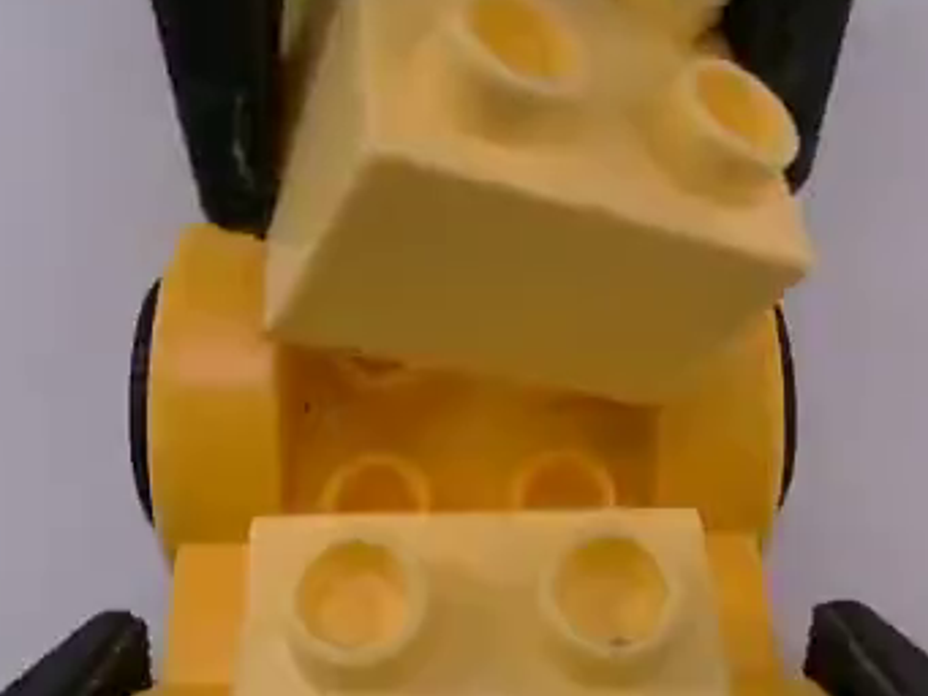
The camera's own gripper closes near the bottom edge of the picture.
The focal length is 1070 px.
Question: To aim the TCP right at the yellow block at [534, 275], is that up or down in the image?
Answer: up

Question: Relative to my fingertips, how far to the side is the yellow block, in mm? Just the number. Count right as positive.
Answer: 3

